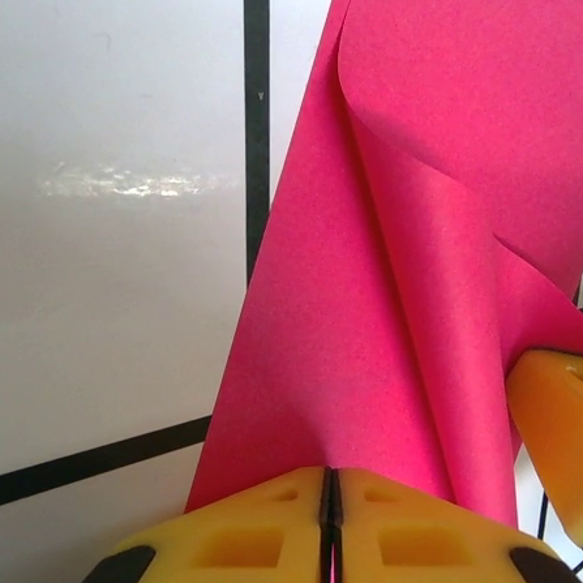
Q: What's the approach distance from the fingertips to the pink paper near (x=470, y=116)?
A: 3.6 cm
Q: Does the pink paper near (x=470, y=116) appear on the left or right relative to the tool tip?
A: right
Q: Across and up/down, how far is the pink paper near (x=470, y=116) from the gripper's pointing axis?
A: right: 2.7 cm, up: 6.0 cm
